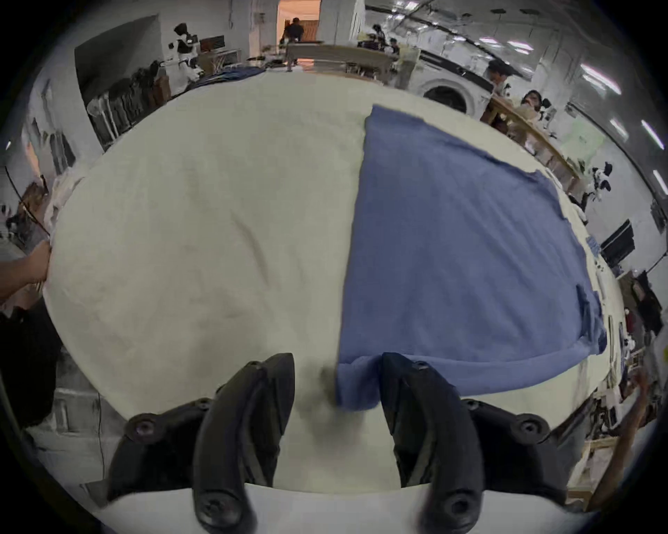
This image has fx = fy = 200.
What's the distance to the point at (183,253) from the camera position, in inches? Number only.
5.9
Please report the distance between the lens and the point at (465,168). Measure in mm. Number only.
254
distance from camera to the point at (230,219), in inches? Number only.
6.5
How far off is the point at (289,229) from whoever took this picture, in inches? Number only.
6.8
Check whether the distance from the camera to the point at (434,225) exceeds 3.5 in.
yep
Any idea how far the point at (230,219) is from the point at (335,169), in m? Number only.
0.130
